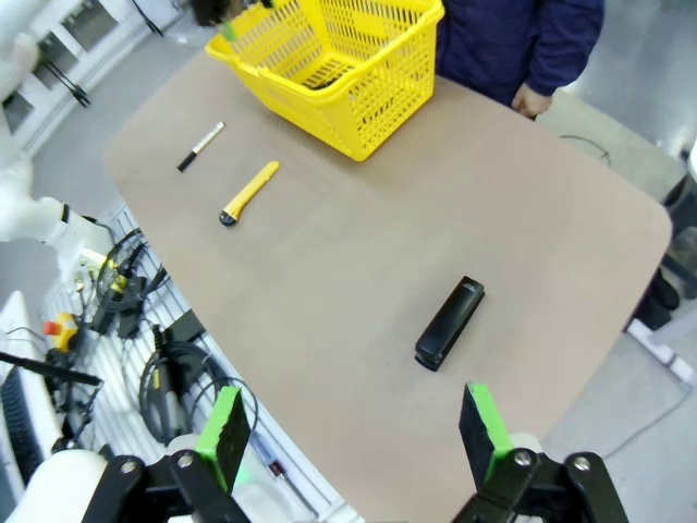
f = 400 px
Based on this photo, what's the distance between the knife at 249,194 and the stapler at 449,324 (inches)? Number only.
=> 16.7
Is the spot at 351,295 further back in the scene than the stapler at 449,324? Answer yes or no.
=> Yes
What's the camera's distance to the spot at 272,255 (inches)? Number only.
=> 25.7
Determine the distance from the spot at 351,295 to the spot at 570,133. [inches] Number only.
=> 55.0
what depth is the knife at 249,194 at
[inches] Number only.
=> 26.9
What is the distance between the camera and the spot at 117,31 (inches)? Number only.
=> 114.5
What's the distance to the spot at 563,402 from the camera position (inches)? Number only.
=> 15.5
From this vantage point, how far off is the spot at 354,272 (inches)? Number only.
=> 22.6
